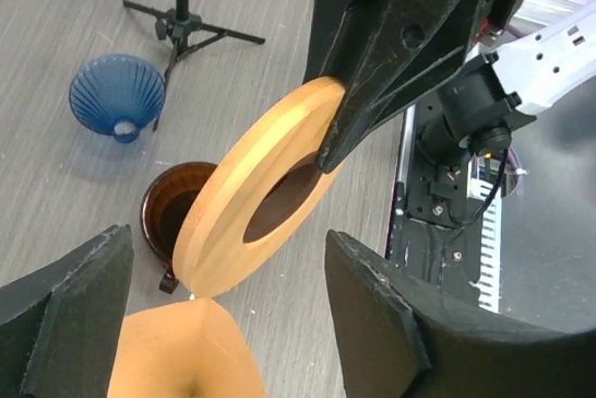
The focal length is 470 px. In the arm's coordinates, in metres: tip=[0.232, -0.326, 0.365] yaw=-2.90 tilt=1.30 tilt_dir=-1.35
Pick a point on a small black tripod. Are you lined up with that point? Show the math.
Small black tripod: at (185, 8)
Spot straight below the gripper: (214, 281)
Gap right in the picture ≈ -0.028 m
Gap up in the picture ≈ 0.328 m
Picture right, in the arm's axes = (cos(yaw), sin(yaw)) = (cos(-2.90), sin(-2.90)) = (-0.971, -0.239)
Picture up, in the arm's axes = (-sin(yaw), cos(yaw)) = (0.239, -0.971)
Move = gap right * picture right + gap up * picture up = -0.028 * (-0.971, -0.239) + 0.328 * (0.239, -0.971) = (0.106, -0.312) m
Goal = tip + move = (0.232, -0.326) + (0.106, -0.312) = (0.338, -0.638) m
Distance to move = sqrt(0.106^2 + (-0.312)^2) = 0.330 m
Lined up (within 0.02 m)? 0.330 >= 0.02, so no
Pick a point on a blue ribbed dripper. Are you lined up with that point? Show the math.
Blue ribbed dripper: at (117, 97)
Spot straight below the gripper: (214, 281)
Gap right in the picture ≈ -0.099 m
Gap up in the picture ≈ 0.251 m
Picture right, in the arm's axes = (cos(yaw), sin(yaw)) = (cos(-2.90), sin(-2.90)) = (-0.971, -0.239)
Picture up, in the arm's axes = (-sin(yaw), cos(yaw)) = (0.239, -0.971)
Move = gap right * picture right + gap up * picture up = -0.099 * (-0.971, -0.239) + 0.251 * (0.239, -0.971) = (0.156, -0.220) m
Goal = tip + move = (0.232, -0.326) + (0.156, -0.220) = (0.388, -0.546) m
Distance to move = sqrt(0.156^2 + (-0.220)^2) = 0.270 m
Lined up (within 0.02 m)? 0.270 >= 0.02, so no
